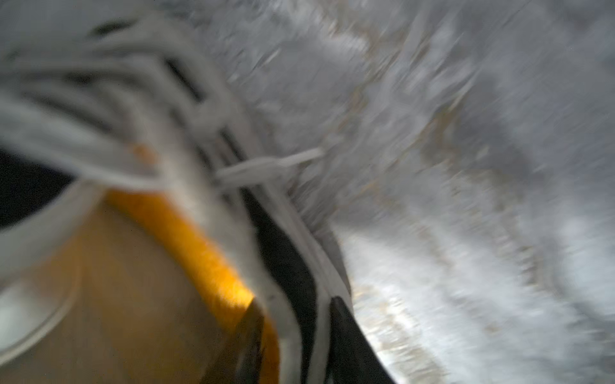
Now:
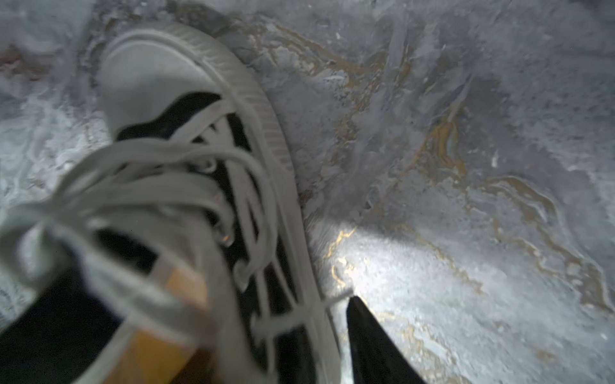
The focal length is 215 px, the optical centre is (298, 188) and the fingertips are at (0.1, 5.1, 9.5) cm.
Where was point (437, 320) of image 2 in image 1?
[409, 296]
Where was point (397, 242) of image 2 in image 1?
[387, 219]
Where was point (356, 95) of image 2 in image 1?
[371, 68]
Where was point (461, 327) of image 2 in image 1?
[428, 303]
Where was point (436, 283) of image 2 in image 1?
[415, 261]
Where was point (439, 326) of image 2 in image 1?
[410, 301]
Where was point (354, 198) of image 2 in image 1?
[353, 170]
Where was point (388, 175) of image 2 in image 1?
[389, 152]
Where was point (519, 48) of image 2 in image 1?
[521, 51]
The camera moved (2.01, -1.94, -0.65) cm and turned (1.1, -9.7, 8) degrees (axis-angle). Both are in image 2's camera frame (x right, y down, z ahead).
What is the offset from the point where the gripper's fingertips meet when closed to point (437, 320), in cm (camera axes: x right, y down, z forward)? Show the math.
Same point in image 1: (409, 296)
Lens distortion: small
Without the rotation = (409, 296) rotated by (-1.1, 9.7, -8) degrees = (478, 293)
Disparity in x = 478 - 437 = 41 px
Pixels from centre = 478 - 298 = 180 px
Depth = (focal length · move right - pixels from centre · move ahead) / disparity = (215 · 2.01 - 180 · (-0.65)) / 41 = (432.15 - (-117)) / 41 = 549.15 / 41 = 13.4 cm
Right of the camera ≈ 8.7 cm
Down from the camera ≈ 7.7 cm
Offset = (right, down, depth) - fingertips = (8.7, 7.7, 13.4) - (0.1, 5.1, 9.5) = (8.6, 2.6, 3.9) cm
Between the fingers? no
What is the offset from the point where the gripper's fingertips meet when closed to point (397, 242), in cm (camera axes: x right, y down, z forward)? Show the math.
Same point in image 1: (387, 219)
Lens distortion: small
Without the rotation = (387, 219) rotated by (-1.1, 9.7, -8) degrees = (438, 210)
Disparity in x = 438 - 397 = 41 px
Pixels from centre = 438 - 298 = 140 px
Depth = (focal length · move right - pixels from centre · move ahead) / disparity = (215 · 2.01 - 140 · (-0.65)) / 41 = (432.15 - (-91)) / 41 = 523.15 / 41 = 12.8 cm
Right of the camera ≈ 6.0 cm
Down from the camera ≈ 3.0 cm
Offset = (right, down, depth) - fingertips = (6.0, 3.0, 12.8) - (0.1, 5.1, 9.5) = (5.9, -2.1, 3.3) cm
Between the fingers? no
